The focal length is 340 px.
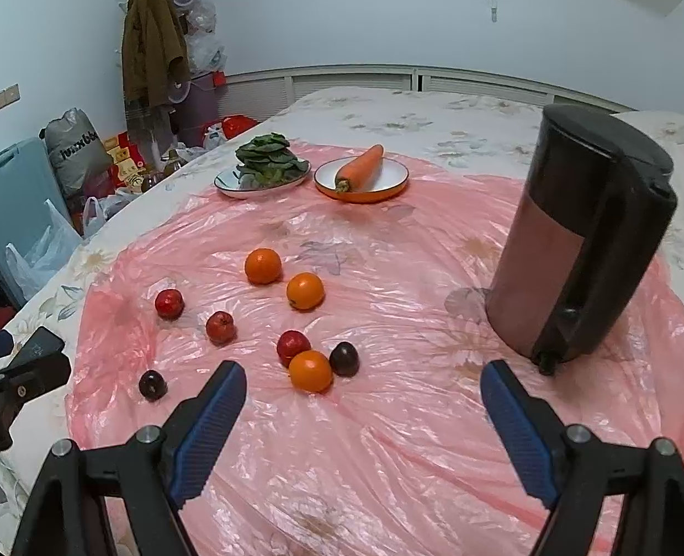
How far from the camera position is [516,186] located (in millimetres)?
565

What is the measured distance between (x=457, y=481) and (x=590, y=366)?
8.04 inches

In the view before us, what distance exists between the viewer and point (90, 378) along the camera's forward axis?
28.8 centimetres

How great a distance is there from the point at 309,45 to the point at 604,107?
187.4 cm

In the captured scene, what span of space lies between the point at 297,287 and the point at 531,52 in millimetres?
1987

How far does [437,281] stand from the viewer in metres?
0.388

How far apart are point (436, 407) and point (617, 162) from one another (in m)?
0.233

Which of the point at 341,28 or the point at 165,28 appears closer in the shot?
the point at 165,28

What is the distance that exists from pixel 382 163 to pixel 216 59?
6.366ft

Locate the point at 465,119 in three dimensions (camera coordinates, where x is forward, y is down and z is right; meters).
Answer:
(0.965, -0.516, 0.396)

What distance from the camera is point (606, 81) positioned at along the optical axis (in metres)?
1.295

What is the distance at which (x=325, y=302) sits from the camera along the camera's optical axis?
374mm

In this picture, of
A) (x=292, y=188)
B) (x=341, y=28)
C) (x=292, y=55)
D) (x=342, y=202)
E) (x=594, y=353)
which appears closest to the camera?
(x=594, y=353)

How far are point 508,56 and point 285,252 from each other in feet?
6.184

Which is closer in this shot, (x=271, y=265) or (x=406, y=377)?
(x=406, y=377)

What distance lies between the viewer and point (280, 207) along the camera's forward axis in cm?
53.6

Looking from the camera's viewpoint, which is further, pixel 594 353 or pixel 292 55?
pixel 292 55

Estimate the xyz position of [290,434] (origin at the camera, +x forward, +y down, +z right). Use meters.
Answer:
(0.247, 0.124, -0.042)

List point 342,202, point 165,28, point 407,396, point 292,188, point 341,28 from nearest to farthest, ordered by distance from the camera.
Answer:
point 407,396 → point 342,202 → point 292,188 → point 165,28 → point 341,28

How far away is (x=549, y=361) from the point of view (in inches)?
11.38

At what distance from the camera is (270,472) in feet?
0.720

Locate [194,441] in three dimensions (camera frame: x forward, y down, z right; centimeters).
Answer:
(7.3, 4.2, -3.8)

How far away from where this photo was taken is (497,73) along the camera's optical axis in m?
1.549
